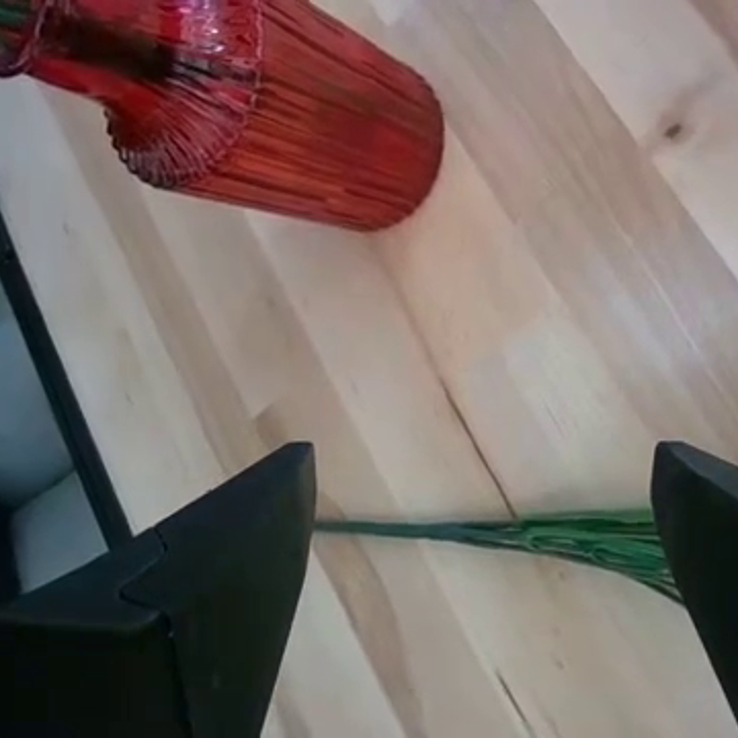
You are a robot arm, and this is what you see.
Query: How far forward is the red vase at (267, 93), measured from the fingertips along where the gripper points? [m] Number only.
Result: 0.074
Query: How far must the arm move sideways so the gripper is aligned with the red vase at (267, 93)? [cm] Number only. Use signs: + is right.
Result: -5.1
